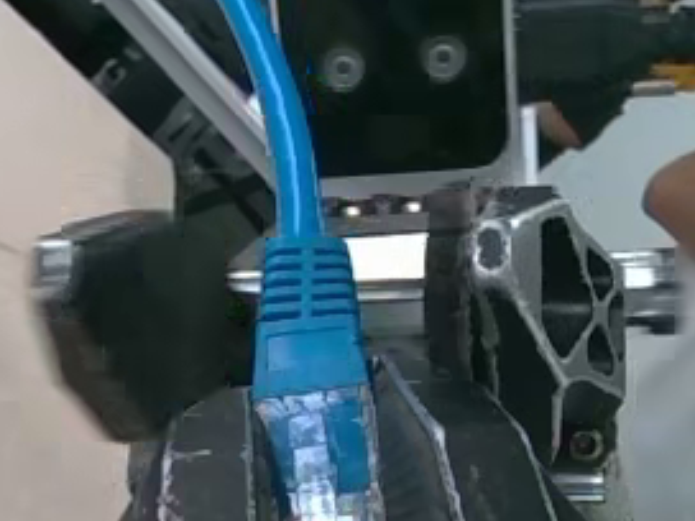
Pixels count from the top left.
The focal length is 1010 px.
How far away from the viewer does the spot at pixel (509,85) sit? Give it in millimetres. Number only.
177
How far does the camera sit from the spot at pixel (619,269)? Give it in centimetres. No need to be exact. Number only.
16
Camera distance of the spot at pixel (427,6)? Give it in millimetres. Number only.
176
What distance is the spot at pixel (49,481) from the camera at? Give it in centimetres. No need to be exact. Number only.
32
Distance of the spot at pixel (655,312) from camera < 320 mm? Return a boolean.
True
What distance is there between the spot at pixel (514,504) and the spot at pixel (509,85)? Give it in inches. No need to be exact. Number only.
5
